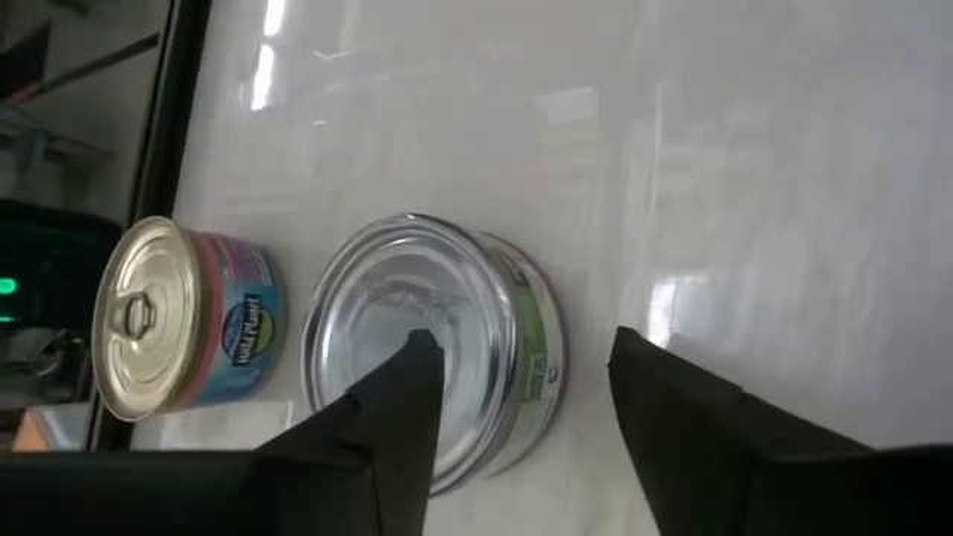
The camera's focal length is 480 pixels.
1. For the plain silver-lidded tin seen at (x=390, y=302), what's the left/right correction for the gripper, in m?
0.035 metres left.
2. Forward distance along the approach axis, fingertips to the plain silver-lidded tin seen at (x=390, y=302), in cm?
2.7 centimetres.
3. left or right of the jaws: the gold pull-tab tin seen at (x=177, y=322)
Left.
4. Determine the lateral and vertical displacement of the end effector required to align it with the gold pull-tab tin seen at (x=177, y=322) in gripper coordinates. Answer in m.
0.130 metres left and 0.028 metres down.
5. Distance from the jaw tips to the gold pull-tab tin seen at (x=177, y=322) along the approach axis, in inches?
2.9 inches.
